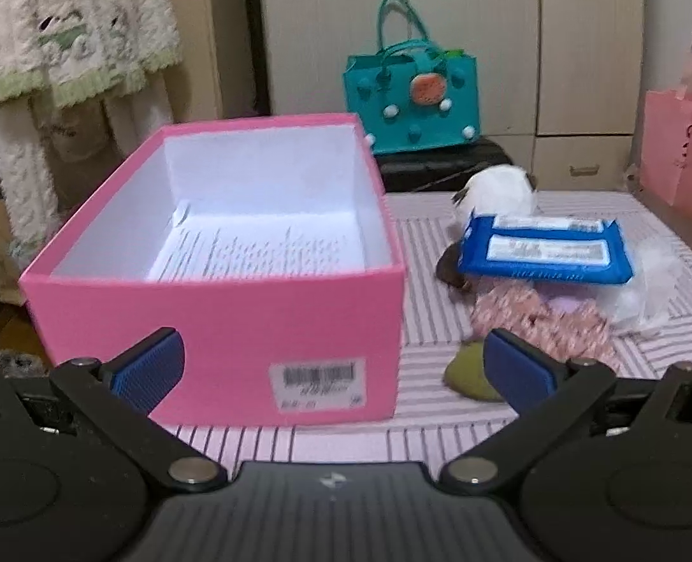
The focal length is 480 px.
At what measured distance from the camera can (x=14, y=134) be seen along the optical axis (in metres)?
0.74

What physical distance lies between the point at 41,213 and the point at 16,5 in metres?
0.43

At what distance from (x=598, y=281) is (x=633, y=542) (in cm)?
29.6

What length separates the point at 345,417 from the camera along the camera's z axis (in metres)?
0.27

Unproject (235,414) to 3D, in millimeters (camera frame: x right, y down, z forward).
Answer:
(-64, 80, 268)

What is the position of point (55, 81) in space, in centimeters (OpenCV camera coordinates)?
(-57.7, -37.9, 75.1)

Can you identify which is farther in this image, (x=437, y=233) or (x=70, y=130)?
(x=70, y=130)

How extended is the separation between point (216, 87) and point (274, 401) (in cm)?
116.9

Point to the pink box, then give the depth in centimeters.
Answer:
[223, 332], 23.0 centimeters

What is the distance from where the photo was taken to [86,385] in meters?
0.09

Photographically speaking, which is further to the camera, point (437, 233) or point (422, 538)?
point (437, 233)

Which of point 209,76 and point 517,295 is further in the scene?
point 209,76

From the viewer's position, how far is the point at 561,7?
99.9 centimetres

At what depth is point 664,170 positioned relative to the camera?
0.96 metres

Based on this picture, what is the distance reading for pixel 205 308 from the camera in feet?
0.73

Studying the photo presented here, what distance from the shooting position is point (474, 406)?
28.7 centimetres

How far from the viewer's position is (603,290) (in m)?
0.32

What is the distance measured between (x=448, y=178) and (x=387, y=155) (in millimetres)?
147
